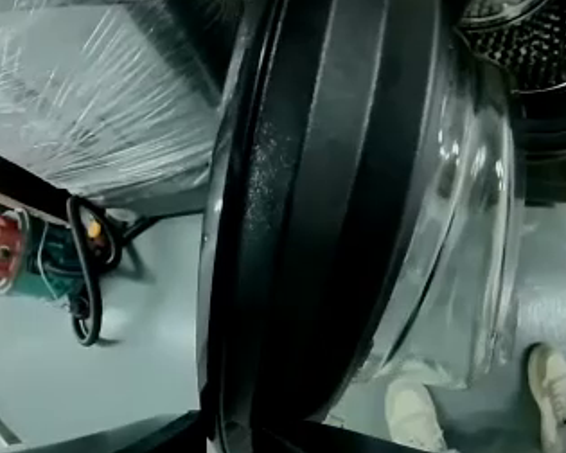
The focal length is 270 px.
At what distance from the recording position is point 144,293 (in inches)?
32.78

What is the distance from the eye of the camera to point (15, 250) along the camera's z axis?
605 millimetres

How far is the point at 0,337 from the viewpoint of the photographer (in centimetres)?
96.2

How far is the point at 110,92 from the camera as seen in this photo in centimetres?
42.0

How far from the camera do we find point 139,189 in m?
0.71

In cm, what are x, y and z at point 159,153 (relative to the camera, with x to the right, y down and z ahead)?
(-27.7, -17.5, 58.4)

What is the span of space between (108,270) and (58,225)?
1.058 ft

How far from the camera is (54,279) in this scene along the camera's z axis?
27.98 inches

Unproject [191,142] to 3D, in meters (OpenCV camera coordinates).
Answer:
(-0.195, -0.188, 0.574)

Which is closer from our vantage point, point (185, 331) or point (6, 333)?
point (185, 331)

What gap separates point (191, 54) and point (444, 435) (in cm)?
95.8

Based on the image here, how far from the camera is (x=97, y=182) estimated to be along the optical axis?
65.4 cm

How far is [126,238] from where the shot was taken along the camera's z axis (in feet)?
3.02

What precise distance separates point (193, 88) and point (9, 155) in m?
0.54

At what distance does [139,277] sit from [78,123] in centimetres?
57.8

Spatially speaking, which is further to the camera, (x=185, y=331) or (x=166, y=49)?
(x=185, y=331)

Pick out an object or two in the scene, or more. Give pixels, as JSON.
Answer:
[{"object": "washing machine door", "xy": [331, 141]}]
